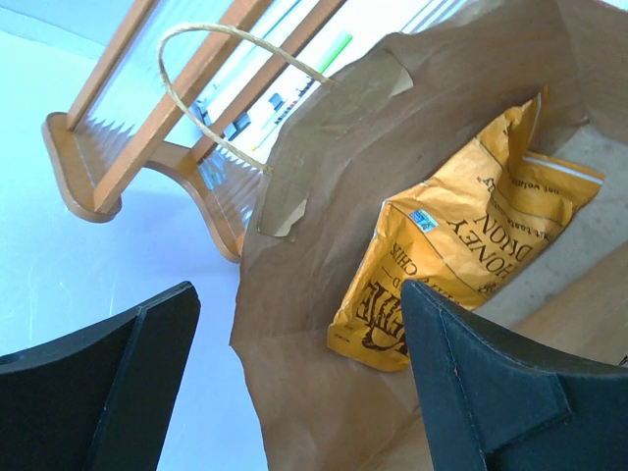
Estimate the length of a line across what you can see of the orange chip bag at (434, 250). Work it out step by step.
Physical size: about 27.0 cm
Endpoints: (327, 339), (550, 157)
Apparent size = sqrt((550 - 327)^2 + (339 - 157)^2) = 288 px
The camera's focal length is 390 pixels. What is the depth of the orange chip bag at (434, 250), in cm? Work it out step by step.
Distance from the camera = focal length * physical size / apparent size = 390 * 27.0 / 288 = 36.6 cm
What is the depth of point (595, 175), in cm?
35.7
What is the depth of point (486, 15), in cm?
18.4
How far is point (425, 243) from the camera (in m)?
0.37
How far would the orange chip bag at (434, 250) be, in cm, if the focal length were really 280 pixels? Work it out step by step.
Distance from the camera = focal length * physical size / apparent size = 280 * 27.0 / 288 = 26.2 cm
